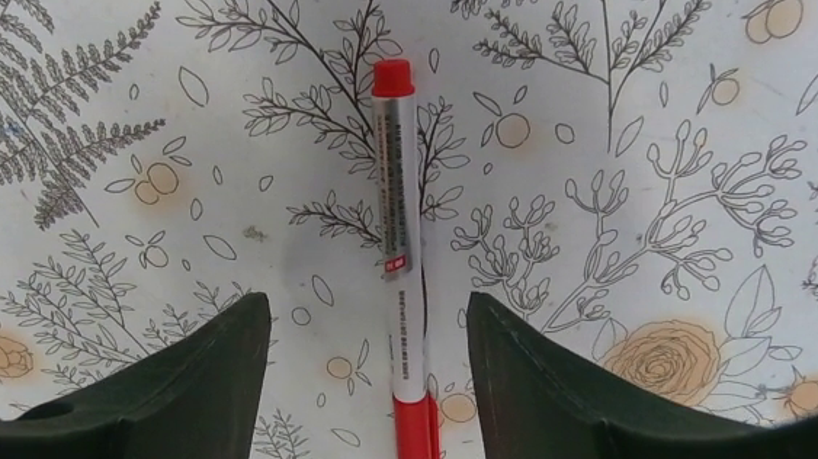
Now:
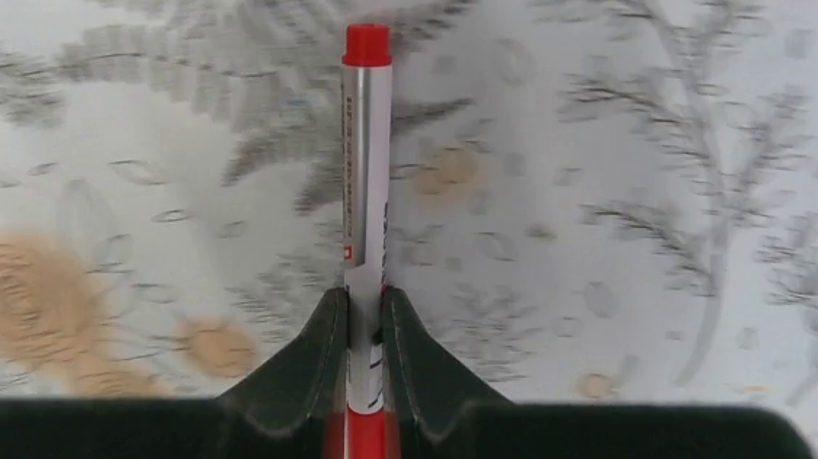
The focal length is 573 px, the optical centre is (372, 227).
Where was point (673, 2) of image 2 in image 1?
[317, 29]
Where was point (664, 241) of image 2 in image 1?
[364, 236]
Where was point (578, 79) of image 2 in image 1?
[255, 98]
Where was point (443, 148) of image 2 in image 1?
[152, 163]
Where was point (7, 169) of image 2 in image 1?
out of view
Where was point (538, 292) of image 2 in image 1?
[267, 286]
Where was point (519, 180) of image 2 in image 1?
[224, 188]
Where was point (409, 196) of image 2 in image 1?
[132, 207]
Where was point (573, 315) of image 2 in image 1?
[303, 306]
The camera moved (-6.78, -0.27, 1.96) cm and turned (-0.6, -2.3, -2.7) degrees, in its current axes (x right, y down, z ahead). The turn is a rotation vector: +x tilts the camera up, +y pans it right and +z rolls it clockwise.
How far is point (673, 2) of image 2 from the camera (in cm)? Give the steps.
Match in image 1: (317, 29)
Lens distortion: small
Without the rotation = (317, 29) rotated by (0.6, 2.3, 2.7) degrees = (349, 21)
Parallax in x = 349 − 673 = -324 px
Pixels from centre = 349 − 372 = -23 px
Depth = (focal length × move right − pixels from centre × move ahead) / parallax = (573 × (-6.78) − (-23) × 1.96) / (-324) = (-3884.94 − (-45.08)) / (-324) = -3839.86 / (-324) = 11.9 cm
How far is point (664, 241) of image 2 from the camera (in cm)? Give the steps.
Match in image 1: (364, 236)
Lens distortion: small
Without the rotation = (364, 236) rotated by (0.6, 2.3, 2.7) degrees = (387, 230)
Parallax in x = 387 − 664 = -277 px
Pixels from centre = 387 − 372 = 15 px
Depth = (focal length × move right − pixels from centre × move ahead) / parallax = (573 × (-6.78) − 15 × 1.96) / (-277) = (-3884.94 − 29.4) / (-277) = -3914.34 / (-277) = 14.1 cm
